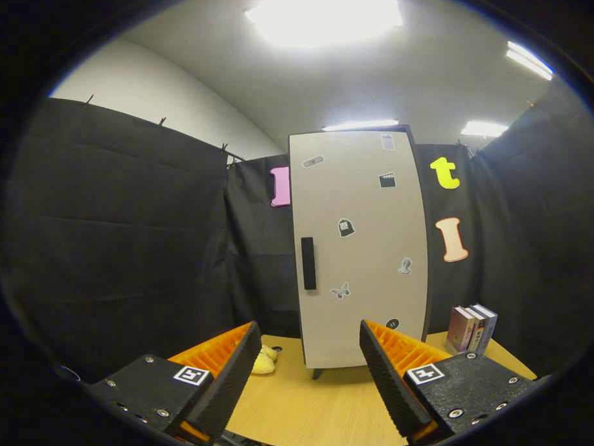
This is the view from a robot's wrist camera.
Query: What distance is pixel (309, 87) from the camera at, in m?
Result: ~1.936 m
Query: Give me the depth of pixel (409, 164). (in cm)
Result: ~49.9 cm
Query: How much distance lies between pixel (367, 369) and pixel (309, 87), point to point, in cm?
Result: ~273.5 cm
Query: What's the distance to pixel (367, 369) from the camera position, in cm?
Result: ~53.1 cm
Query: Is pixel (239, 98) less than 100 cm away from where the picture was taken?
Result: no
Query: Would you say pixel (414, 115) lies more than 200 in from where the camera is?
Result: no
